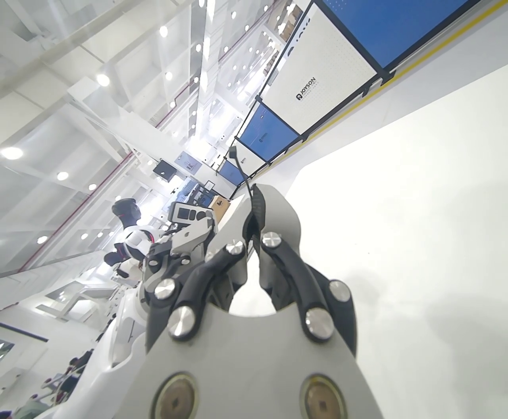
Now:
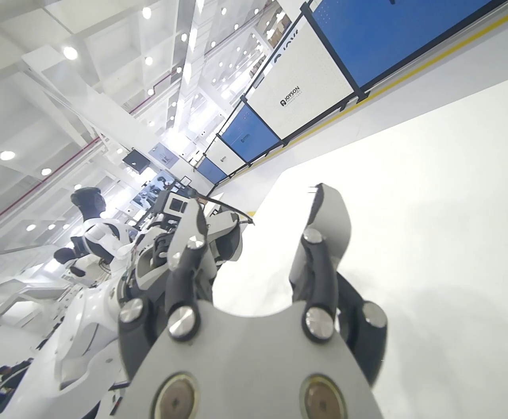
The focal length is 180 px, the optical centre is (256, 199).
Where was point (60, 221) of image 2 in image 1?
[107, 229]
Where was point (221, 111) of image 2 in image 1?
[238, 114]
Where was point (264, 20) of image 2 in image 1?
[274, 16]
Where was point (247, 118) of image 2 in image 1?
[263, 117]
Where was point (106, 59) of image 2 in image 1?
[132, 81]
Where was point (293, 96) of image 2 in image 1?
[309, 88]
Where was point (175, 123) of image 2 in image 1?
[196, 130]
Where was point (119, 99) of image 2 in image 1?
[146, 115]
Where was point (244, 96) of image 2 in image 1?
[259, 95]
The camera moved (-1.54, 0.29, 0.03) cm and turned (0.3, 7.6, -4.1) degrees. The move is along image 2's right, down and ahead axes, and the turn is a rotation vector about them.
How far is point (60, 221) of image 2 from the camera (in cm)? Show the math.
In image 1: (107, 229)
Lens distortion: too large to triangulate
Depth ≈ 522.1 cm
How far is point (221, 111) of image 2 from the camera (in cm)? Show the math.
In image 1: (238, 114)
Lens distortion: small
Corrected for the turn = (238, 114) rotated by (-0.3, -7.6, 4.1) degrees = (220, 112)
Parallax in x = 220 − 221 = -1 px, too small to triangulate
Depth ≈ 549.8 cm
